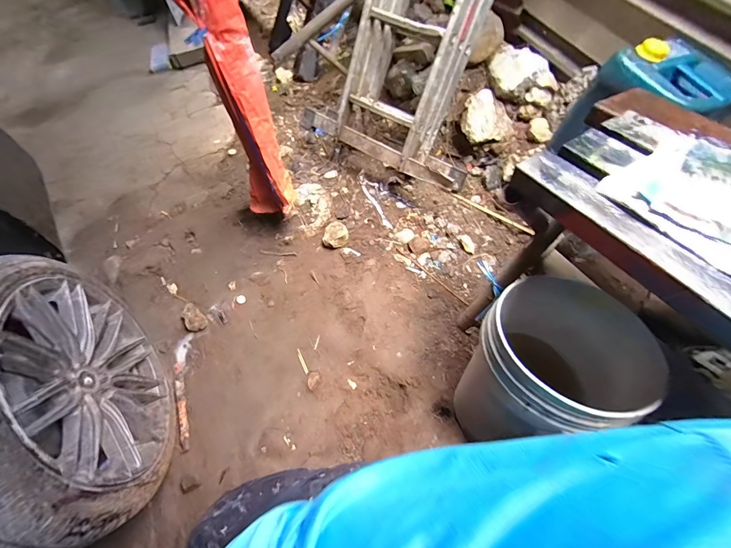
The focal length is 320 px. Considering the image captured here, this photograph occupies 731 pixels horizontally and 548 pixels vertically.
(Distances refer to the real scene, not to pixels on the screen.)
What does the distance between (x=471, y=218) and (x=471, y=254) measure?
17.7 centimetres

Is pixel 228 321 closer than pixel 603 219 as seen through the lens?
No

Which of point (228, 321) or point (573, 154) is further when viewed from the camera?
point (228, 321)

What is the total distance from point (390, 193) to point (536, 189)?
0.869 metres

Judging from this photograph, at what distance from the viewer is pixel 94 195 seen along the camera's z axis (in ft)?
4.909

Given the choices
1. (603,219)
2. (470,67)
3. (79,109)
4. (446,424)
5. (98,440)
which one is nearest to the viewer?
(603,219)

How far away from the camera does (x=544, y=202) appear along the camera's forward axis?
1.889 ft

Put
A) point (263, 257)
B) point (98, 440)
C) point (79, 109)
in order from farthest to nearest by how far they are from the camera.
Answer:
1. point (79, 109)
2. point (263, 257)
3. point (98, 440)

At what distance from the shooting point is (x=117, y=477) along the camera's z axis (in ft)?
2.102

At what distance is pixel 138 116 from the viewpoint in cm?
179.2

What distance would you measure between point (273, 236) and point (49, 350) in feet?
2.404

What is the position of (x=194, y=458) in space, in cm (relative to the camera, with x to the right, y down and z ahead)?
(-46.6, 50.3, 87.9)

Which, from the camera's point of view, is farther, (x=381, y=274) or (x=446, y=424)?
(x=381, y=274)

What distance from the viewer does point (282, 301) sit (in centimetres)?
114.5

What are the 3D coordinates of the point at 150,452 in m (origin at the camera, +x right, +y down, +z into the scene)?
(-0.507, 0.423, 0.761)

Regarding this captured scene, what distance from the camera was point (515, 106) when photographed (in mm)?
1369

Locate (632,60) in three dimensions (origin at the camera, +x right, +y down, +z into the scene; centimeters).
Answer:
(69.6, -55.7, 84.0)

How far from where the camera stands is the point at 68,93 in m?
1.875

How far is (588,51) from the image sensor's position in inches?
45.08

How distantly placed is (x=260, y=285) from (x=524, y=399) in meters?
0.927

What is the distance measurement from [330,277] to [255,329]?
31.0cm

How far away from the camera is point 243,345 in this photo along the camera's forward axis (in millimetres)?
1069

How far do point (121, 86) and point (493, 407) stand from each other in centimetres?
253.7
